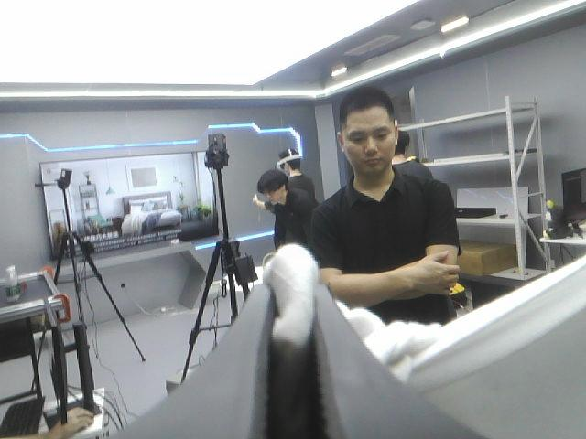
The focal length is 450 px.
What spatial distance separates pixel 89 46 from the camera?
376.2cm

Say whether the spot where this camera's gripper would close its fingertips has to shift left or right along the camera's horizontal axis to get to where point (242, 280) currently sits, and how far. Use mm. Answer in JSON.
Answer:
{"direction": "left", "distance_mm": 212}

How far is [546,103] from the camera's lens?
4470 millimetres

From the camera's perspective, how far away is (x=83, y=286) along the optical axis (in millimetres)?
4849

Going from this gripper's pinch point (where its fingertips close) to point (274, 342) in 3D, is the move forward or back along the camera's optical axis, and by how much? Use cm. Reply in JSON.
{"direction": "back", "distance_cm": 2.5}

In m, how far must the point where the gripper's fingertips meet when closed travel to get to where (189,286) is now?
5.628

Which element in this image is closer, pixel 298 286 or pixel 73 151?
pixel 298 286

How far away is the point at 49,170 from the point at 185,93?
5.377 feet

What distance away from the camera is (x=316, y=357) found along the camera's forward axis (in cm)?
8.9

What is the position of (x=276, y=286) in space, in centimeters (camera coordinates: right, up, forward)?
(-0.3, -2.2, 11.2)

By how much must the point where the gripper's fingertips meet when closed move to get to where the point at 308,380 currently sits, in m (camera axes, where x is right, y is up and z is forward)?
(0.002, -0.007, -0.025)

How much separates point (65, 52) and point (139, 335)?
279.2cm

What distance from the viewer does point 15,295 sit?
8.139 ft

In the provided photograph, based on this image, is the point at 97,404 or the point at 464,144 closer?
the point at 97,404

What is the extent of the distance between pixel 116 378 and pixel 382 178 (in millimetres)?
3206

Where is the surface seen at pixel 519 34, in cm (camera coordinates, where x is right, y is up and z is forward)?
(223.8, 158.6, 445.0)

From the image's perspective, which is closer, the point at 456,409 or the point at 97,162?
the point at 456,409

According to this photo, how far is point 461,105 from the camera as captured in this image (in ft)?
16.975

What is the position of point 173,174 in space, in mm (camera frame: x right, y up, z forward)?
(-1401, 276, 5483)

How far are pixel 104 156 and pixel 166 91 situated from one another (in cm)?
103.0

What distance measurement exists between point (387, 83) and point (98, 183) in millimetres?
3756

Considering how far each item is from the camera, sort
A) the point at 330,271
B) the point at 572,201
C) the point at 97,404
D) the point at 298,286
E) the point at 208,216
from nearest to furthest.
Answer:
the point at 298,286
the point at 330,271
the point at 97,404
the point at 572,201
the point at 208,216

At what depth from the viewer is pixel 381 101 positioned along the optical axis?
1489mm

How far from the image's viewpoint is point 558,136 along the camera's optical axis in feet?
14.425

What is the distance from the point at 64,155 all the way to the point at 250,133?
7.288 feet

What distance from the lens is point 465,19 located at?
181.08 inches

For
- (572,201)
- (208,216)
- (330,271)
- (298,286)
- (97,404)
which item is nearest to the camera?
(298,286)
